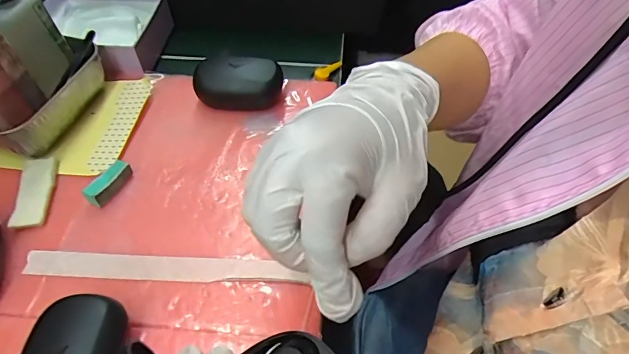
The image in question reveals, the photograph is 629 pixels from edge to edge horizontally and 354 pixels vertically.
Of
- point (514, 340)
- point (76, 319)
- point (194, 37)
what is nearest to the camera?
point (514, 340)

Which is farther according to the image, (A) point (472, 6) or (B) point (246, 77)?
(B) point (246, 77)

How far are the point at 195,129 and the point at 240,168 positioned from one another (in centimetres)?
7.1

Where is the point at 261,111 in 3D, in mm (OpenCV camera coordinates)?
(-53, -65, 407)

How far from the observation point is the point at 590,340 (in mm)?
163

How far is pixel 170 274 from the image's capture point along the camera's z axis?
30.4cm

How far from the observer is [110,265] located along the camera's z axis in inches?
12.10

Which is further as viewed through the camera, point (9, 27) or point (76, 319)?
point (9, 27)

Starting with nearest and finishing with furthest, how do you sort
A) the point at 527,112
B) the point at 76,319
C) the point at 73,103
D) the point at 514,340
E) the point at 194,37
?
the point at 514,340 < the point at 76,319 < the point at 527,112 < the point at 73,103 < the point at 194,37

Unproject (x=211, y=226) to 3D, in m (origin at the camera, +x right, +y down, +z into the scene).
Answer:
(-0.082, 0.039, 0.327)

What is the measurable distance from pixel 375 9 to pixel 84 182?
1.217 ft

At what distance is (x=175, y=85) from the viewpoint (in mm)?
428

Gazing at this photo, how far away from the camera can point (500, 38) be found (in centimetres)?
29.8

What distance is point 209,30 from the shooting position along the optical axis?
1.623 feet

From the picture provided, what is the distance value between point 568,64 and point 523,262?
0.414ft

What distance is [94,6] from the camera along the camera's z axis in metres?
0.472

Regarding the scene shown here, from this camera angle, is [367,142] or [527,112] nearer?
[367,142]

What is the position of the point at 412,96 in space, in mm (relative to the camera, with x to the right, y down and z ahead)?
(53, -44, 221)

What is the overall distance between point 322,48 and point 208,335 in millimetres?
353

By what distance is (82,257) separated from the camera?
310mm

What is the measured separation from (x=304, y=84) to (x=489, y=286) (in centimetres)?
28.8

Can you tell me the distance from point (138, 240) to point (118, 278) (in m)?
0.031

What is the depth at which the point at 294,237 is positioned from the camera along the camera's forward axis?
0.196 m
